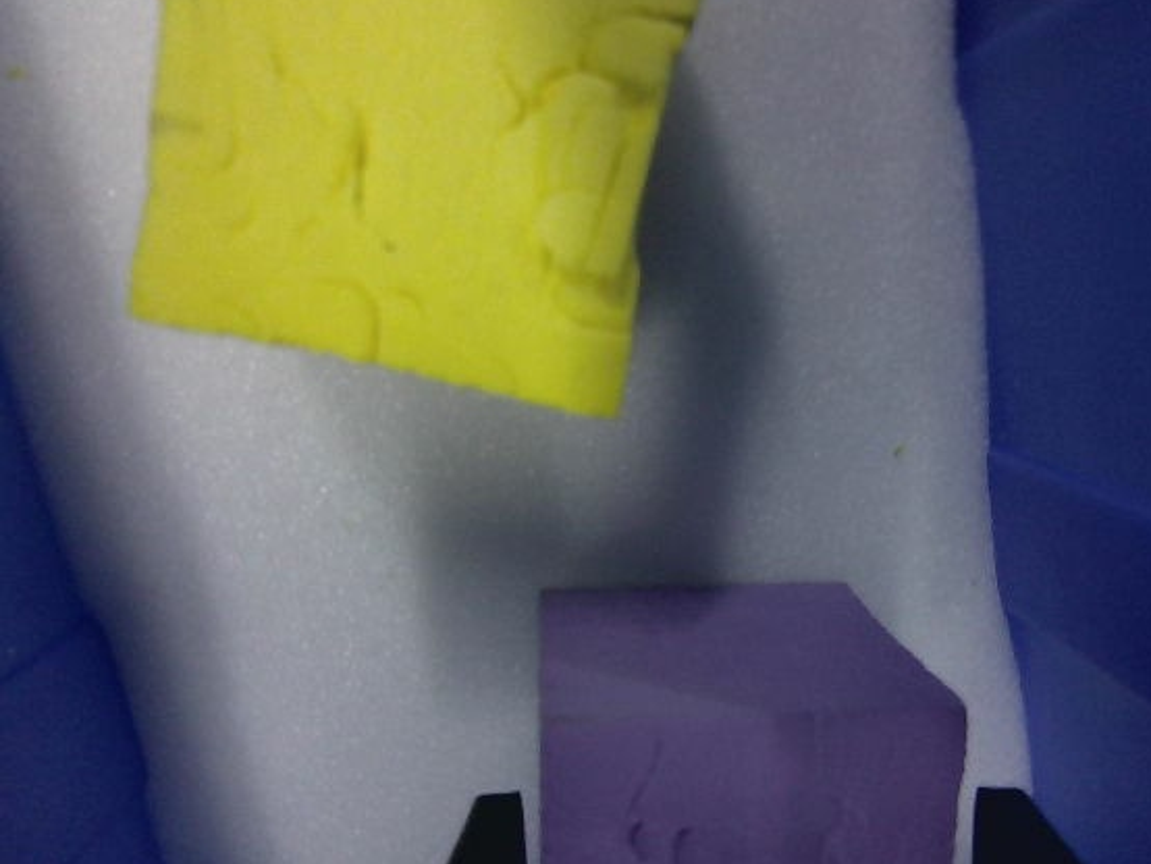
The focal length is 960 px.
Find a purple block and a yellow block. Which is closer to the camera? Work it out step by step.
Purple block: at (748, 800), depth: about 12.8 cm
Yellow block: at (406, 175), depth: about 10.6 cm
Comparison: 10.6 < 12.8
Closer: yellow block
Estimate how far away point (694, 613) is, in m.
0.169
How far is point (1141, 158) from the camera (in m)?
0.127
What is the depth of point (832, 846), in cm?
13.0
